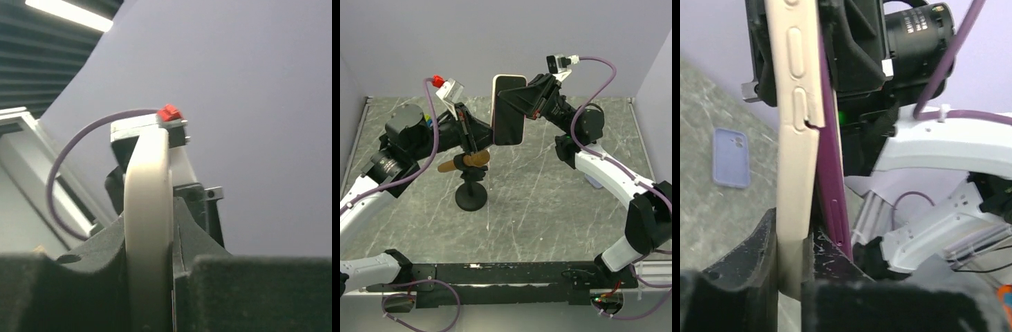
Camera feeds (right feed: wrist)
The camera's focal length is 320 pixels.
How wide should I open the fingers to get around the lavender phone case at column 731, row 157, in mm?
80 millimeters
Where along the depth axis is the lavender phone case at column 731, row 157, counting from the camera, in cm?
69.6 centimeters
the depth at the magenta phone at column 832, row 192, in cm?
11.7 centimeters
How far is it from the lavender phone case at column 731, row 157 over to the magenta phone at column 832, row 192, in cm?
60.8 centimeters
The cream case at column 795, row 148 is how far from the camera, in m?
0.095 meters
